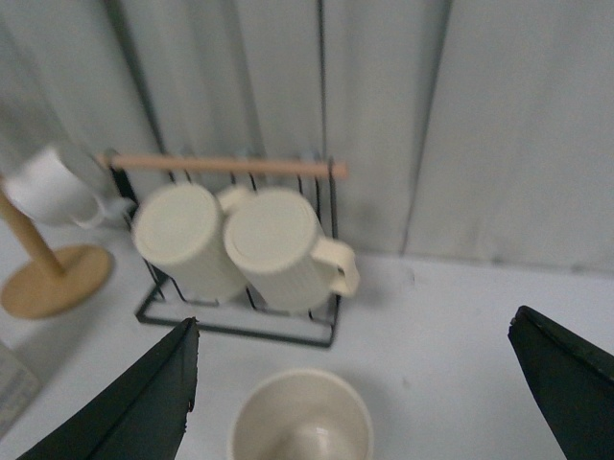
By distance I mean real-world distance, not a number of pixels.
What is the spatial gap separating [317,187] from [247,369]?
0.19 metres

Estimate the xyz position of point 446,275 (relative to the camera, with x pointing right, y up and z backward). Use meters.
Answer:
(0.170, -0.050, -0.468)

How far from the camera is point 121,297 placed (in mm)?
474

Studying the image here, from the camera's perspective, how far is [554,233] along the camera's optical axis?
0.41m

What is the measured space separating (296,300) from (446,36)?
0.805ft

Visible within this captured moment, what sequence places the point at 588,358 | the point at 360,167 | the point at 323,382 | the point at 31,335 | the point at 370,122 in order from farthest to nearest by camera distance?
1. the point at 31,335
2. the point at 360,167
3. the point at 370,122
4. the point at 323,382
5. the point at 588,358

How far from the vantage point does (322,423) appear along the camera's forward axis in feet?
1.10

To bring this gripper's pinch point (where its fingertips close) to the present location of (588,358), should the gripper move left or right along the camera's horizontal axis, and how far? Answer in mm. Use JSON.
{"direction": "right", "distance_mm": 49}

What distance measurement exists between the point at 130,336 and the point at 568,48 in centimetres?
48.9

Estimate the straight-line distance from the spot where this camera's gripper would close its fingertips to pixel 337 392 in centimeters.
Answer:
20.6

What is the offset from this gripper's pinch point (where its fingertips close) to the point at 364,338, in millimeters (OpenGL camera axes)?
(52, -88, -303)

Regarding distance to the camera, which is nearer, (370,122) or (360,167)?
(370,122)

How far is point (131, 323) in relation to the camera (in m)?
0.44

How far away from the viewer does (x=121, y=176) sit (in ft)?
1.28

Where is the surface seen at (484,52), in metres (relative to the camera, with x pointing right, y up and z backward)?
(0.138, 0.142, -0.294)

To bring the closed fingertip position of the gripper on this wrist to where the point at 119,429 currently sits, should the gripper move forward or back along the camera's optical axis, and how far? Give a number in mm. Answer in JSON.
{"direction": "back", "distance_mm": 35}

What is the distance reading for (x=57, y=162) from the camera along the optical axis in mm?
396

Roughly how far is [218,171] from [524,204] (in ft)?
1.02

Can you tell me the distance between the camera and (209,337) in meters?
0.42

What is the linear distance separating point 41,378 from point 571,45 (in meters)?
0.56

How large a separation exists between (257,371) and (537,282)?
340 mm

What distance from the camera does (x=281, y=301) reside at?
337mm

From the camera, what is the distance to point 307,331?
0.41 meters

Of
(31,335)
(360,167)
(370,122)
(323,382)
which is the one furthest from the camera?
(31,335)

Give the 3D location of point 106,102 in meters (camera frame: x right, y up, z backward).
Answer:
(-0.214, 0.142, -0.405)

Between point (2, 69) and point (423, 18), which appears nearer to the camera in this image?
point (423, 18)

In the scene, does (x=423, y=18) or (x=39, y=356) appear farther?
(x=39, y=356)
